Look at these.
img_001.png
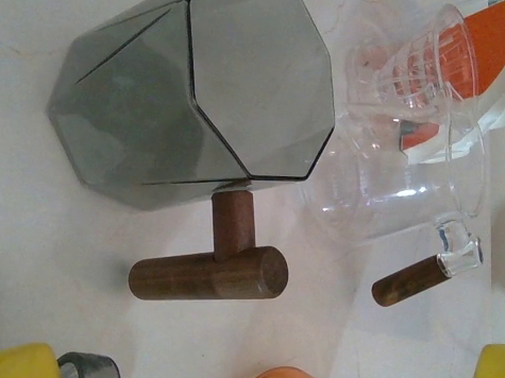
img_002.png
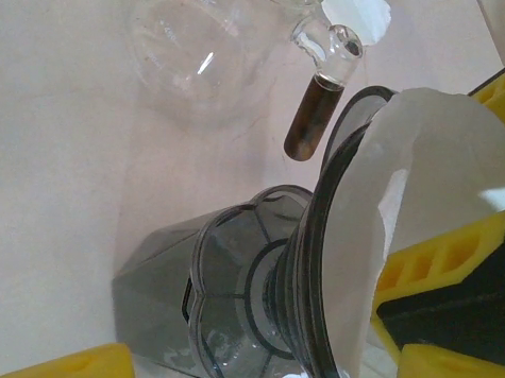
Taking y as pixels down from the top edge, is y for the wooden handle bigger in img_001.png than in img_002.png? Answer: Yes.
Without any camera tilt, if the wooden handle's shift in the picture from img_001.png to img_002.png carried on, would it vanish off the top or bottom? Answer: Top.
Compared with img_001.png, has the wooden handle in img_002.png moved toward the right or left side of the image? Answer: Left.
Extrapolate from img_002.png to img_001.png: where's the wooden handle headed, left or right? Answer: Right.
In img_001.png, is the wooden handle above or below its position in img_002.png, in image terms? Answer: Below.
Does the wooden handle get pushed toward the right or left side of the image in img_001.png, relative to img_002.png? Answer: Right.
